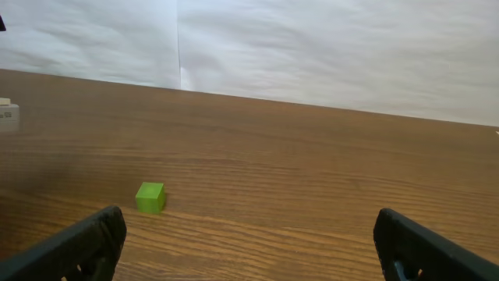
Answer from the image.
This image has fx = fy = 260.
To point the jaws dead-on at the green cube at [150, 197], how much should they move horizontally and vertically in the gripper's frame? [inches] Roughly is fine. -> 5 inches to the left; 5 inches down.
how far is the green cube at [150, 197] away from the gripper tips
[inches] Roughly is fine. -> Roughly 9 inches.
